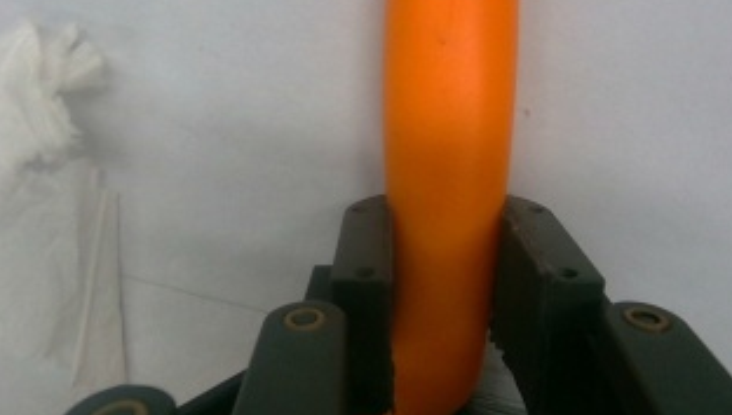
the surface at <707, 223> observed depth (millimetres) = 105
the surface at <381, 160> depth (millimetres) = 108
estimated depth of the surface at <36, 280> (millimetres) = 105
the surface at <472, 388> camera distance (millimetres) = 91
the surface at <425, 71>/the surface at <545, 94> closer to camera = surface at <425, 71>
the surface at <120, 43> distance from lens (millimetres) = 109
